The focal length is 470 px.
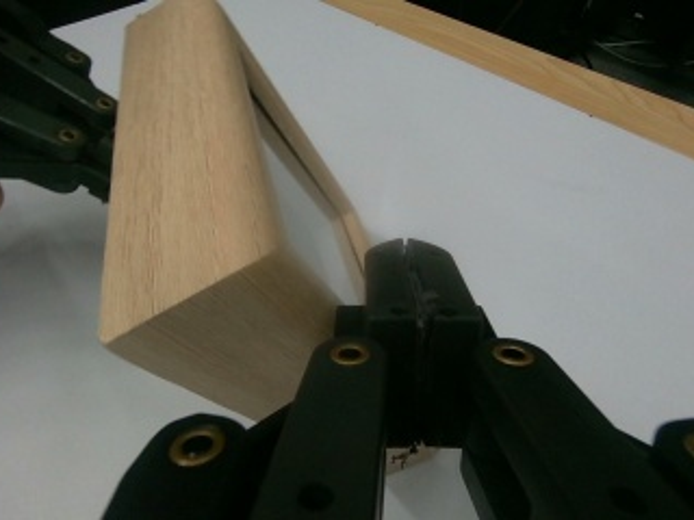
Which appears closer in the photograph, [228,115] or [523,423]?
[523,423]

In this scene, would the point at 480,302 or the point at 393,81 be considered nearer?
the point at 480,302

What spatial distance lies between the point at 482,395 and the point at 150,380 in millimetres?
158

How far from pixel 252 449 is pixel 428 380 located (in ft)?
0.104

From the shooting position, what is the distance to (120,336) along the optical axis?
0.068m

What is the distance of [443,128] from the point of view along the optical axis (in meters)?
0.297

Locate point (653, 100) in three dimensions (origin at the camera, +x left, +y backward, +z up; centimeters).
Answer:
(-23.2, -34.8, 12.0)

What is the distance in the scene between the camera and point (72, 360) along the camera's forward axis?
0.197 m

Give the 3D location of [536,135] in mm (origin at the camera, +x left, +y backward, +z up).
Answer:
(-118, -289, 77)

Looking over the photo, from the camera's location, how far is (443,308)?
79mm

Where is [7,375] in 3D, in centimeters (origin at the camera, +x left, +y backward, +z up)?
(13.7, -19.3, -4.7)

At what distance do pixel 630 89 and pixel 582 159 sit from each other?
0.139 meters

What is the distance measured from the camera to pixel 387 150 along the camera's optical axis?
283 mm

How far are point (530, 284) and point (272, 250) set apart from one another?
0.572ft

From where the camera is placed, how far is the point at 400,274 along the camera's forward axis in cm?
9.2

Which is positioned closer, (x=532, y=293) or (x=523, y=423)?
(x=523, y=423)

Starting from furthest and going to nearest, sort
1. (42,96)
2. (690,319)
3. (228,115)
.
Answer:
(690,319) > (42,96) > (228,115)

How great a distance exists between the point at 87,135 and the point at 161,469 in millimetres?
134

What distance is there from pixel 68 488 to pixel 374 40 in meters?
0.358

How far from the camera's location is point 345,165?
0.275m

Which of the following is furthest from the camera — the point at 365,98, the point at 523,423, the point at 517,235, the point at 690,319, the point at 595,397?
the point at 365,98

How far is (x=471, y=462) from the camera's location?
0.246 ft

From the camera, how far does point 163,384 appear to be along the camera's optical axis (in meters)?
0.188
